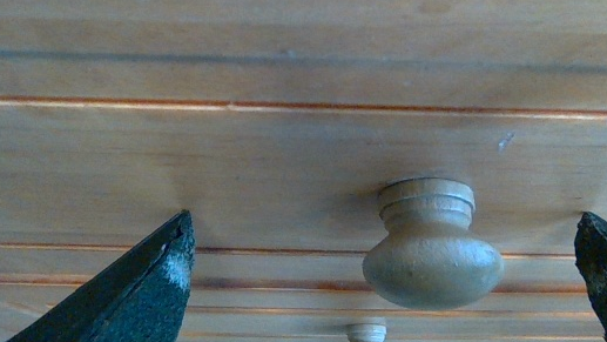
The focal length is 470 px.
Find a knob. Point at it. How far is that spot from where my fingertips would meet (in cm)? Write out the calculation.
Where the fingertips would meet: at (375, 221), depth ≈ 10.0 cm
Knob: at (432, 242), depth ≈ 7.7 cm
Ahead = object depth − fingertip depth = 7.7 − 10.0 = -2.3 cm
Right of the fingertips ≈ 0.8 cm
Down from the fingertips ≈ -0.2 cm
Total distance = √(ahead² + right² + down²) = √((-2.3)² + 0.8² + (-0.2)²) = 2.4 cm
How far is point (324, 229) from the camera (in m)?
0.11
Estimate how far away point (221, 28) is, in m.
0.05
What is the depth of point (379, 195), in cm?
9.0
